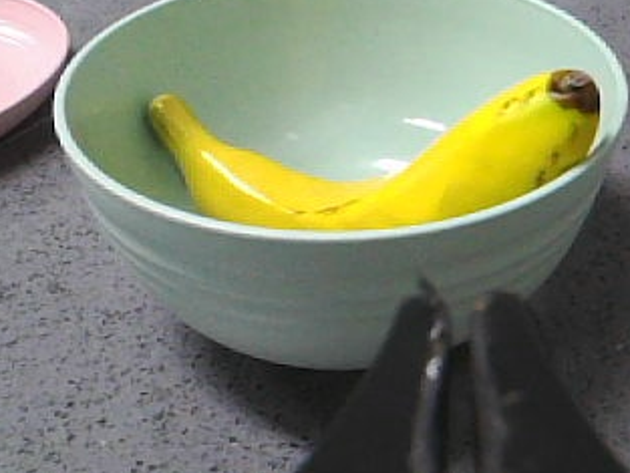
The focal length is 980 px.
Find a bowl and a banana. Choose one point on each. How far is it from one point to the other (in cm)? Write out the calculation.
Bowl: pixel (333, 67), depth ≈ 43.3 cm
Banana: pixel (534, 127), depth ≈ 29.5 cm
Offset in the image plane ≈ 8.0 cm
Depth offset = 43.3 − 29.5 = 13.8 cm
Total distance = √(offset in the image plane² + depth offset²) = √(8.0² + 13.8²) = 16.0 cm
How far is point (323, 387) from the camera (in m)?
0.34
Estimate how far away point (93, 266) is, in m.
0.39
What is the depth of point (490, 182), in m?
0.30
